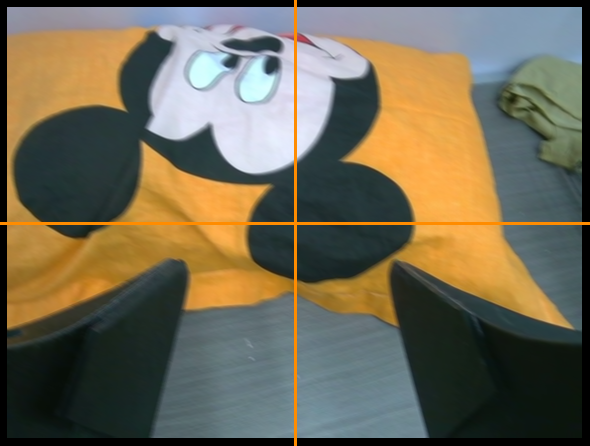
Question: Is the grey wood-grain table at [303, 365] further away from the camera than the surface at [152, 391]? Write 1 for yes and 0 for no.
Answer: 1

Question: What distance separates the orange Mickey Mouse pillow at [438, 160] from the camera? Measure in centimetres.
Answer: 35.7 cm

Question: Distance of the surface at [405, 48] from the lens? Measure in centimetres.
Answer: 44.5 cm

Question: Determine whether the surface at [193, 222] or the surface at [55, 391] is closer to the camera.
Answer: The surface at [55, 391]

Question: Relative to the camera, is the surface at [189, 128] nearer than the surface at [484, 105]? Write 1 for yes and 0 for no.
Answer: 1

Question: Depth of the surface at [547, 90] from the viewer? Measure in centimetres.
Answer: 59.0 cm

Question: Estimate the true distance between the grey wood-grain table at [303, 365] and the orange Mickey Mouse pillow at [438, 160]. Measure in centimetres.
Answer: 27.1 cm

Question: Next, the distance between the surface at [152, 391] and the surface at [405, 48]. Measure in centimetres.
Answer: 47.2 cm

